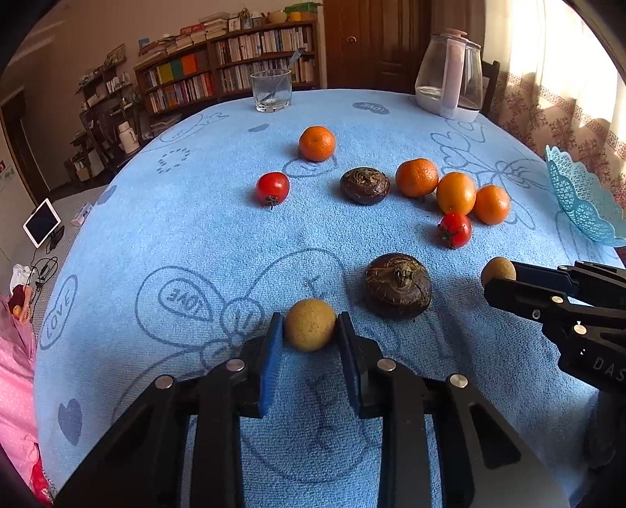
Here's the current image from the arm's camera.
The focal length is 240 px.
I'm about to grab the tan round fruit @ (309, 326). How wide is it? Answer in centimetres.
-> 2.4 centimetres.
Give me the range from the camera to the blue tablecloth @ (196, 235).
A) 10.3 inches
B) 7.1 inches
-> B
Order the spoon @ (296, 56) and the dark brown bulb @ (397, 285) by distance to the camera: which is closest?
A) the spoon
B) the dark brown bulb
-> B
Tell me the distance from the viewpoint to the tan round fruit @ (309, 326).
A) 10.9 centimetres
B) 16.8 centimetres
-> A
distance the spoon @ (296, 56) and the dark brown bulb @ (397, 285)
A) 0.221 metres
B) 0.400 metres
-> B
